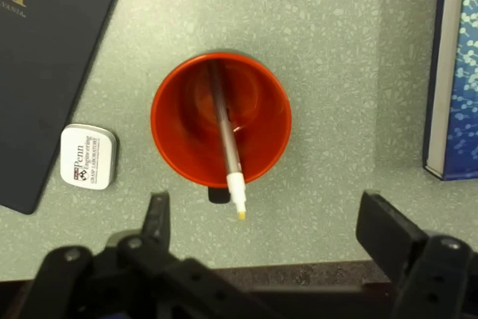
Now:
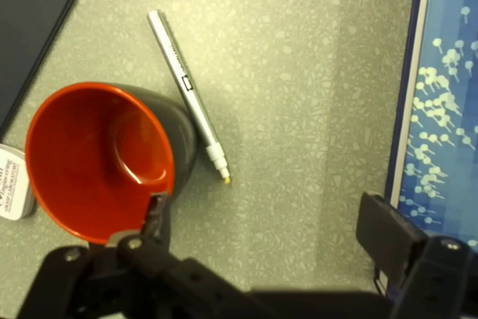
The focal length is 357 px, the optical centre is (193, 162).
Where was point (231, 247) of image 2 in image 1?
[302, 167]
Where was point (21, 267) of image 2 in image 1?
[110, 229]
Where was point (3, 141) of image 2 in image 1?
[73, 121]
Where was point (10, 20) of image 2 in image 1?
[65, 2]
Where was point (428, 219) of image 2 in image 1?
[474, 109]
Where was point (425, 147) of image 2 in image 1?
[471, 52]
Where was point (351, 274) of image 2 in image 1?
[404, 167]
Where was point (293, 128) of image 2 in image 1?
[348, 57]
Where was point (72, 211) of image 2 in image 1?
[191, 165]
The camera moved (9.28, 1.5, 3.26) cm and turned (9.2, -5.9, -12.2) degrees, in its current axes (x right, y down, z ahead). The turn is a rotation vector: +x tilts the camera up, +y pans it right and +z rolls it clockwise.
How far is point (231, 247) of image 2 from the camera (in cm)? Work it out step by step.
Same point in image 1: (302, 167)
Lens distortion: small
Corrected for the turn = (302, 167) rotated by (-9.2, 5.9, 12.2) degrees = (336, 254)
Shift in x = 336 - 231 = 105 px
Pixels from centre = 336 - 193 = 143 px
Depth = (focal length * move right - pixels from centre * move ahead) / shift = (357 * 9.28 - 143 * 3.26) / 105 = (3312.96 - 466.18) / 105 = 2846.78 / 105 = 27.1 cm
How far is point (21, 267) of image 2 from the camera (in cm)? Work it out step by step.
Same point in image 1: (110, 229)
Lens distortion: small
Corrected for the turn = (110, 229) rotated by (-9.2, 5.9, 12.2) degrees = (127, 272)
Shift in x = 127 - 21 = 106 px
Pixels from centre = 127 - 193 = -66 px
Depth = (focal length * move right - pixels from centre * move ahead) / shift = (357 * 9.28 - (-66) * 3.26) / 106 = (3312.96 - (-215.16)) / 106 = 3528.12 / 106 = 33.3 cm
